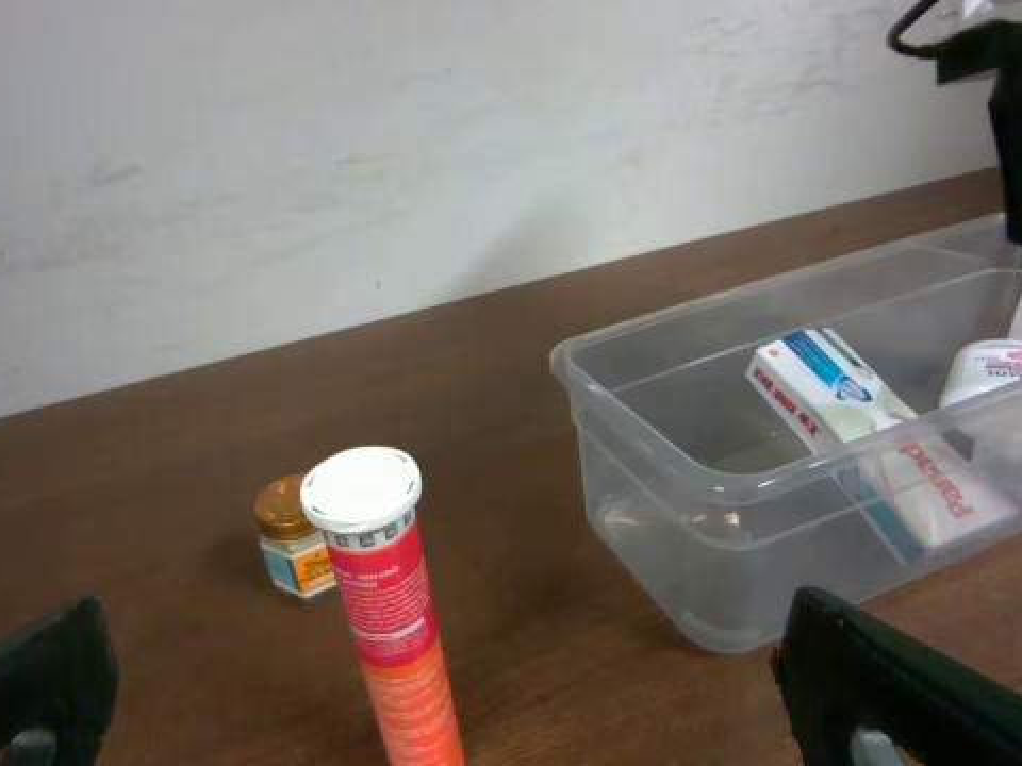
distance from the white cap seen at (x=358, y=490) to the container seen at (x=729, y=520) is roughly 5.5 inches
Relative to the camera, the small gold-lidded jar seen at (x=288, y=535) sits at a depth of 13.0 inches.
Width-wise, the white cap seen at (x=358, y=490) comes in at 1.3 inches.
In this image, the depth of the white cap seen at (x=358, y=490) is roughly 7.2 inches.
